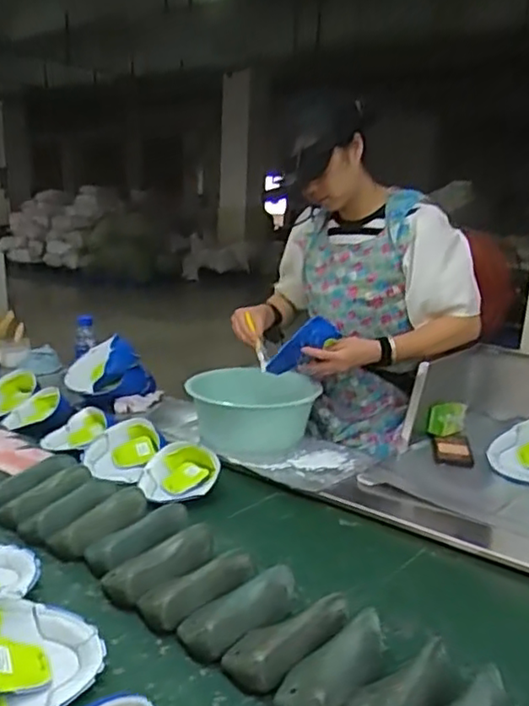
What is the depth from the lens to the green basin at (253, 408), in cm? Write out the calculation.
Edge pixels: (184, 390), (322, 390)
Actual size across the view ≈ 32.7 cm
Apparent size = 322 - 184 = 138 px
Focal length ≈ 640 px
Depth = focal length * actual size / apparent size = 640 * 32.7 / 138 = 151.7 cm
